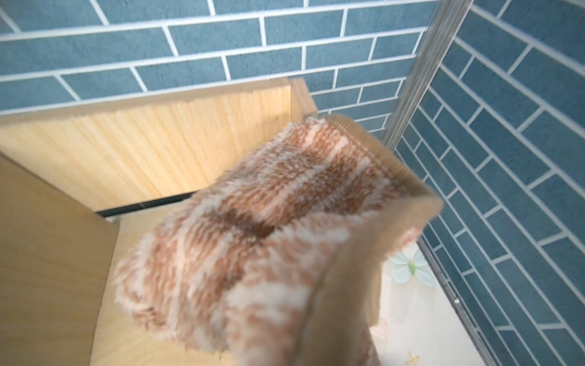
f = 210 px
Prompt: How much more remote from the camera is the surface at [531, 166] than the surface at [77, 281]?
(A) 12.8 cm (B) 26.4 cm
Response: A

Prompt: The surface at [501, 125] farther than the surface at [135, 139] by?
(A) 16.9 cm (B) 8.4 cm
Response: A

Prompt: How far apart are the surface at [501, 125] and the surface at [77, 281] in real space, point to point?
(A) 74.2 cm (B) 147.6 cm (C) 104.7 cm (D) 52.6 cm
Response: D

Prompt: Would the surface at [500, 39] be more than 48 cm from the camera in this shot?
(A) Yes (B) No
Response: B

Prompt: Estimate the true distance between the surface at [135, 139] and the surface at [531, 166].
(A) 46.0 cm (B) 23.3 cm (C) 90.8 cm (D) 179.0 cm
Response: A

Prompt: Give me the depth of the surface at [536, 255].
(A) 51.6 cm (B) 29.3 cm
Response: B

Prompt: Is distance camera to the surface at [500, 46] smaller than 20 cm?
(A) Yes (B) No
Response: B

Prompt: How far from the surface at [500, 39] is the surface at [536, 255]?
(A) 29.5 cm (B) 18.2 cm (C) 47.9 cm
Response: A

